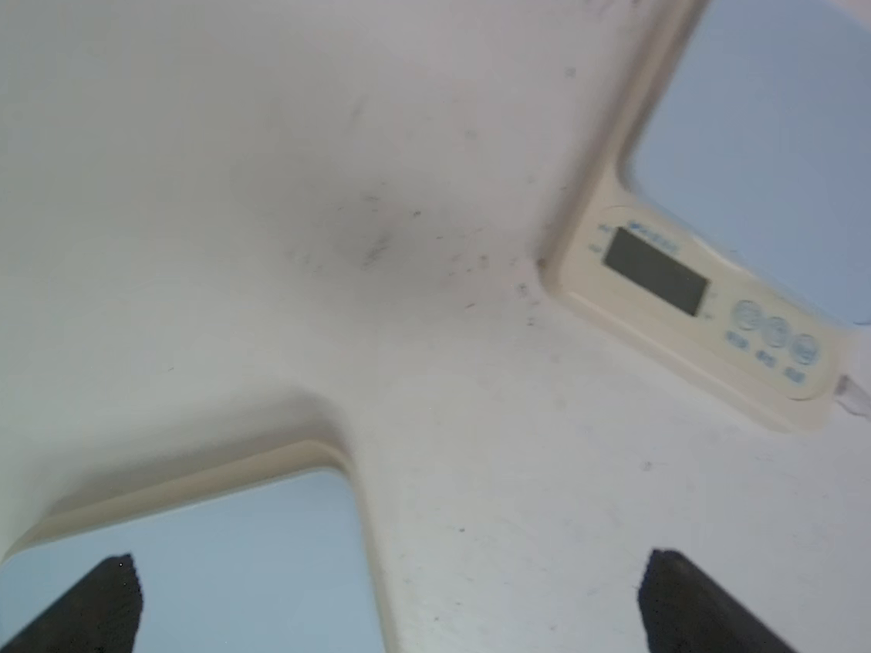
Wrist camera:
Query: Distance from the end of the fingers to the electronic scale at (761,167), please. (Unit: cm)
Result: approx. 23.0 centimetres
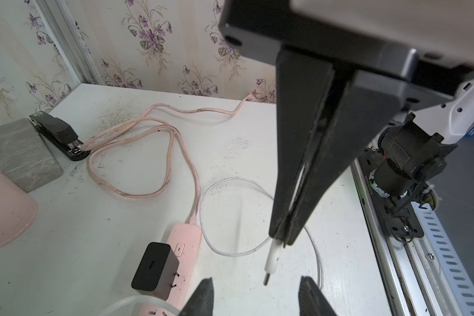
Query: Distance from the end of the fingers to the black charger, please. (Unit: cm)
Result: approx. 18.9 centimetres
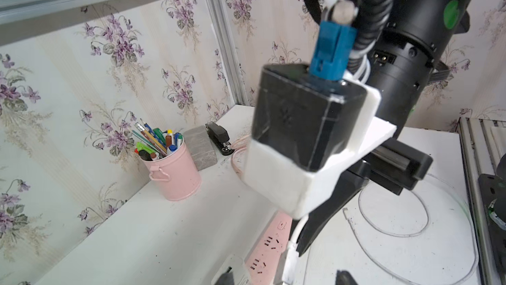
Query: Distance from the end of the fingers to the plug at (283,284), please. (Unit: cm)
Result: approx. 3.8 centimetres
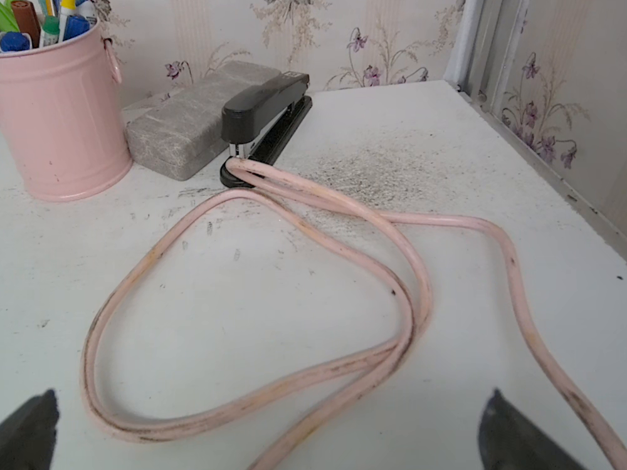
Query: Distance from the end of the fingers to the stapler at (264,107), please. (Unit: cm)
Result: approx. 26.6 centimetres
